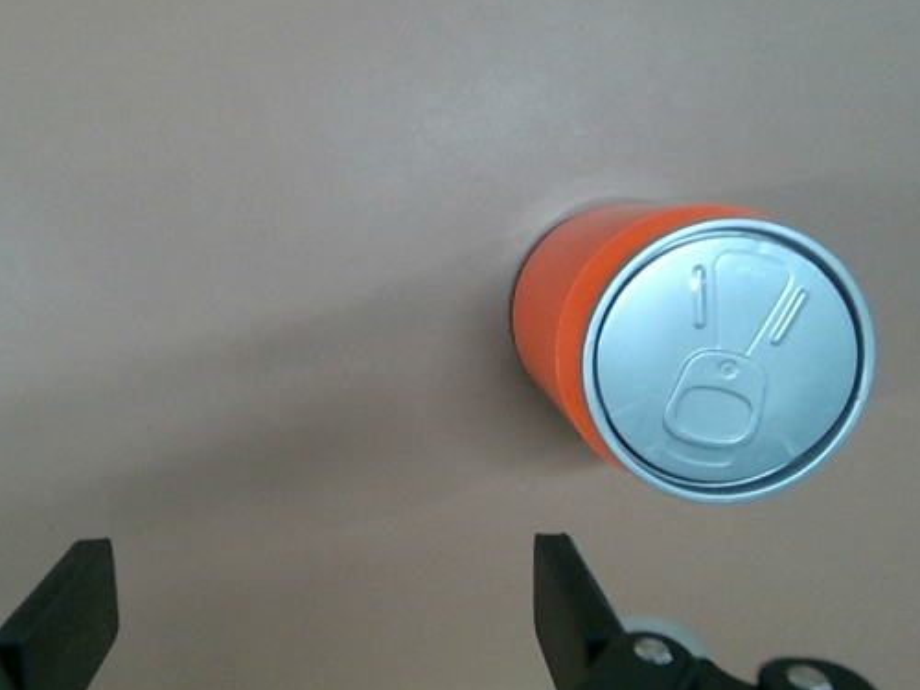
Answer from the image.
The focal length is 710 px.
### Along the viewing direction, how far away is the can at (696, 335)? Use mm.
403mm

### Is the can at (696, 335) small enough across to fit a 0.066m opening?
no

